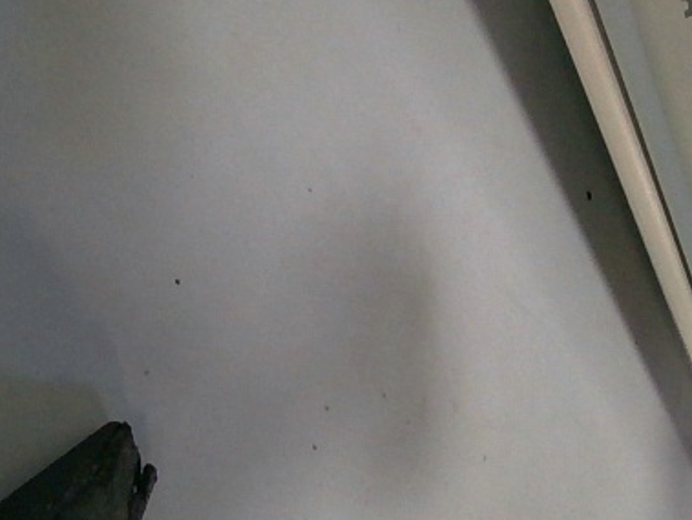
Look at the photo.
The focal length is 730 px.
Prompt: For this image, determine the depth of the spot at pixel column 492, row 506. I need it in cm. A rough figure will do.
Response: 19 cm

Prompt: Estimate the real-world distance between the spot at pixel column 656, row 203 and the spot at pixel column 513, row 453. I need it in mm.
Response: 81 mm

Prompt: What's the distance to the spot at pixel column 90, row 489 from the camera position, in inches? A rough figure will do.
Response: 3 in

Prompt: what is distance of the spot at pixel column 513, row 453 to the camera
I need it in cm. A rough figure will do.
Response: 20 cm

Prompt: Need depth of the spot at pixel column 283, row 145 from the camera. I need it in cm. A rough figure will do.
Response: 13 cm

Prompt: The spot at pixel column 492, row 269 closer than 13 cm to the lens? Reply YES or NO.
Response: NO

